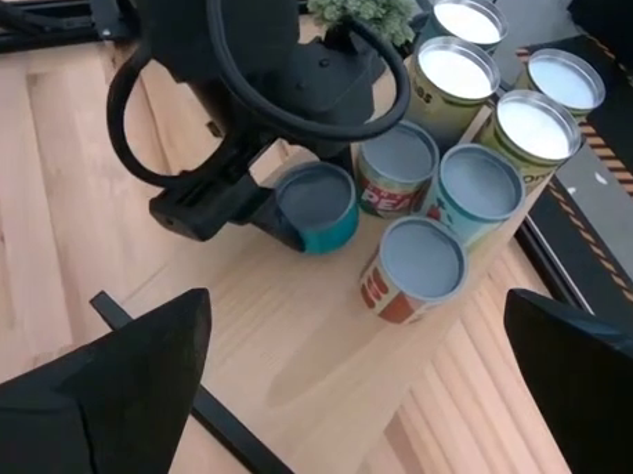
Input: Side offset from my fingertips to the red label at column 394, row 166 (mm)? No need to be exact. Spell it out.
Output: Forty-six millimetres to the right.
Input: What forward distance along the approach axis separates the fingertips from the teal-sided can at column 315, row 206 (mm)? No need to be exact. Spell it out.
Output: Two hundred twenty millimetres.
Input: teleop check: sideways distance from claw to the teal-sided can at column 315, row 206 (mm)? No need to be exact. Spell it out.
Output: Sixteen millimetres to the left.
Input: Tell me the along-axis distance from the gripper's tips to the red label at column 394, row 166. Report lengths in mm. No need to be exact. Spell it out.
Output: Two hundred fifty-four millimetres.
